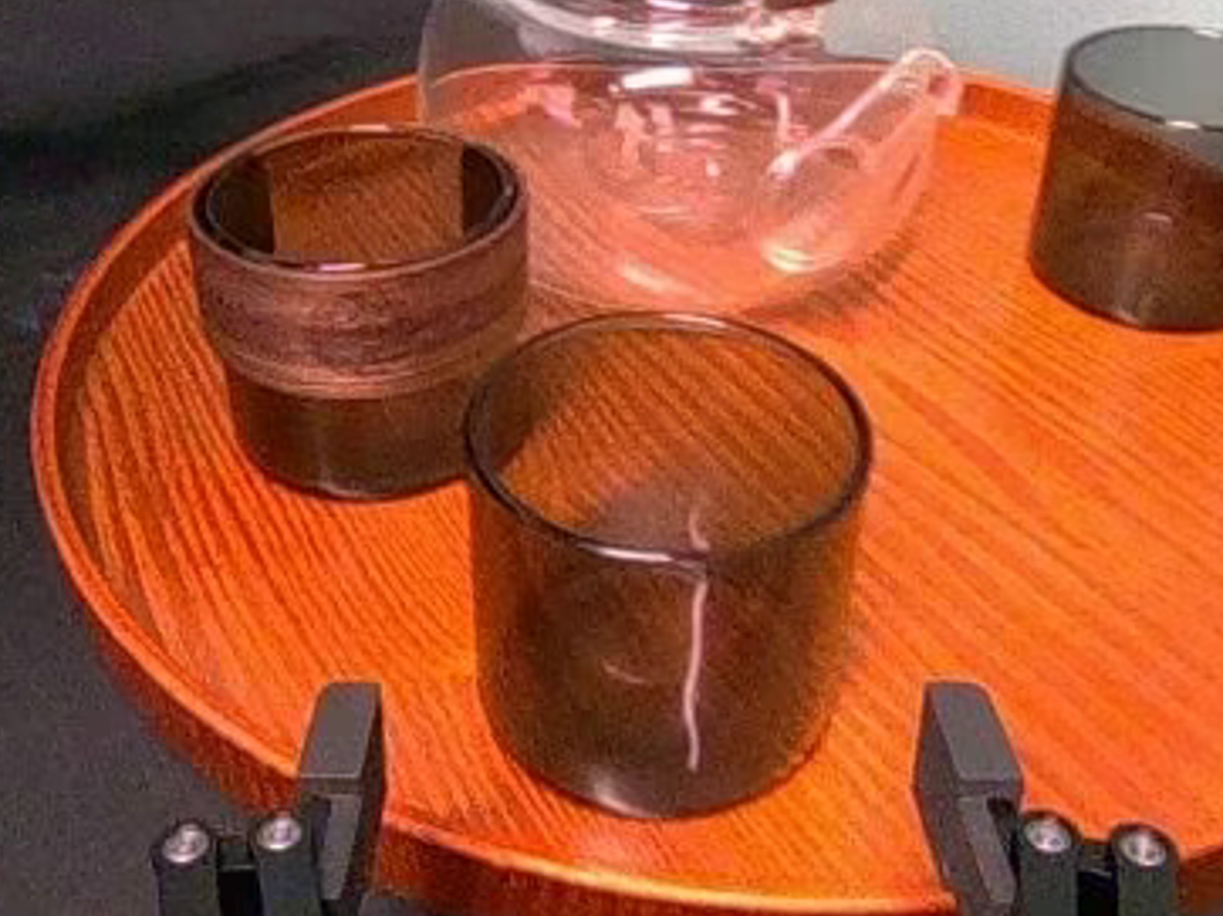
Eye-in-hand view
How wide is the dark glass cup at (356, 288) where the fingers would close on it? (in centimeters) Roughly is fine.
Something like 6 cm.
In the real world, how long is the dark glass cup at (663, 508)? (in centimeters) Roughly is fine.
I'd guess 9 cm.
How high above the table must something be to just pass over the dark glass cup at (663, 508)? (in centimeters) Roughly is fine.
Its top is 6 cm up.
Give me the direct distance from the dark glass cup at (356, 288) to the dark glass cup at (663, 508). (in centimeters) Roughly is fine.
Best guess: 7 cm.
